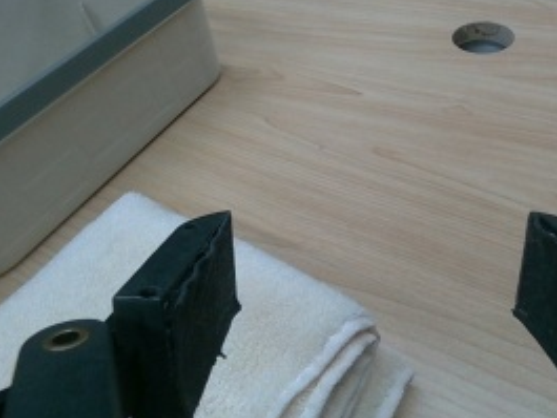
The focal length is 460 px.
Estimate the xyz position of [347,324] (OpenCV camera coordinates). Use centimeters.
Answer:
(2.5, 4.2, 16.4)

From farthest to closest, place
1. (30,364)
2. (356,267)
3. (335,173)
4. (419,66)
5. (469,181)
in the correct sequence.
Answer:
(419,66) > (335,173) > (469,181) > (356,267) > (30,364)

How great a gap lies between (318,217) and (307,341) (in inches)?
4.55

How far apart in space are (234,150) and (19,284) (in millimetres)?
154

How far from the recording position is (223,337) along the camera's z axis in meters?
0.09

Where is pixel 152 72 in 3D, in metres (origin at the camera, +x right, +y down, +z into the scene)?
(-0.085, -0.094, 0.327)

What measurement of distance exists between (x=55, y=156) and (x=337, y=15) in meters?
0.28

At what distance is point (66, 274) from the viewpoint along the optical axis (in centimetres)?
20.7

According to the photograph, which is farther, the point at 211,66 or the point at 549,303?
the point at 211,66

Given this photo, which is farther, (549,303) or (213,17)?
(213,17)

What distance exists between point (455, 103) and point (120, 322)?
0.977 feet

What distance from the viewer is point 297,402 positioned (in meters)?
0.16

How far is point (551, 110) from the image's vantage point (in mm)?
286

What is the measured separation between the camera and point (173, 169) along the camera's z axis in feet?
1.08

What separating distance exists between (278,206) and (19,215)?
5.91 inches

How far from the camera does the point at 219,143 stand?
0.34 meters

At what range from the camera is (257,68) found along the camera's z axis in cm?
39.4

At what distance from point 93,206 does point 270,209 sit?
4.84 inches

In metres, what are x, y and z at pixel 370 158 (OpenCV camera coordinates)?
(0.061, -0.033, 0.294)

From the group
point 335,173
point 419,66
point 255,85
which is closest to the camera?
point 335,173

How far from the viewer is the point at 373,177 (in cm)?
28.3

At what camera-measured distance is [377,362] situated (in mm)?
181
